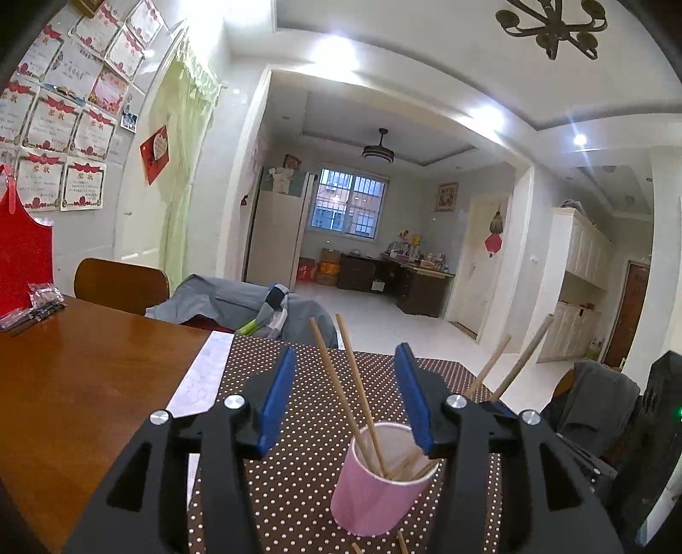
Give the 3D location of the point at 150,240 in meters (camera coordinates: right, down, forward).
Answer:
(-1.365, -0.312, 1.471)

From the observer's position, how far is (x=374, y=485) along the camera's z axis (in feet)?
0.509

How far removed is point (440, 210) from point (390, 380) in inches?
176.40

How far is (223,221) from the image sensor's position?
6.348 feet

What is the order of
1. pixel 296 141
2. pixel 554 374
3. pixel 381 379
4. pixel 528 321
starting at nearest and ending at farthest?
pixel 381 379, pixel 554 374, pixel 528 321, pixel 296 141

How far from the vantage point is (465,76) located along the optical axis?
1.542 m

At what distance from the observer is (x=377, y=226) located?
4925mm

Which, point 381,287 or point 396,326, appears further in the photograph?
point 381,287

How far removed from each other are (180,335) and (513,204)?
3412 mm

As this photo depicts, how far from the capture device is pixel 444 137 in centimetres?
303.1

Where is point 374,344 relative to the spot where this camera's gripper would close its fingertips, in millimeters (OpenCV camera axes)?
(305, 555, 2399)

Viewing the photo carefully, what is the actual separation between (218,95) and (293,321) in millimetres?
2193

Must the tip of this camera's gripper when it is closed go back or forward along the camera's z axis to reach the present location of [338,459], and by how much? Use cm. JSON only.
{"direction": "forward", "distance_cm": 14.9}

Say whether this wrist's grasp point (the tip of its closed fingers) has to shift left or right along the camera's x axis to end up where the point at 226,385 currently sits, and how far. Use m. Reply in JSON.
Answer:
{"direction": "left", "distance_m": 0.189}

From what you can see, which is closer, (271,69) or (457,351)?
(271,69)

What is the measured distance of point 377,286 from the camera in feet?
15.524

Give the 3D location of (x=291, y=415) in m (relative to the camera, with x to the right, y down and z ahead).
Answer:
(-0.077, 0.195, 0.350)

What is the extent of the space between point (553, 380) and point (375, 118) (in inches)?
154.73

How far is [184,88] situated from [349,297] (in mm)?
3549

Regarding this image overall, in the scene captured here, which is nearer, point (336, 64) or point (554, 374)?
point (336, 64)

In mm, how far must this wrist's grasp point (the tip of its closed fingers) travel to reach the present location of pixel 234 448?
80

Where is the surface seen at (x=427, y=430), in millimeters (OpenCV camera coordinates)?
(26, 45, 69)

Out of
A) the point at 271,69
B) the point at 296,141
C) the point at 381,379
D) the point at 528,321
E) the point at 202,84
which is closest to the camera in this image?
the point at 381,379

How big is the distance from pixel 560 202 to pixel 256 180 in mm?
4026

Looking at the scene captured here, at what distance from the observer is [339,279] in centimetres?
463.9

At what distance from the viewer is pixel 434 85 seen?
5.768ft

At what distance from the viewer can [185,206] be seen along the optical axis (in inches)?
69.22
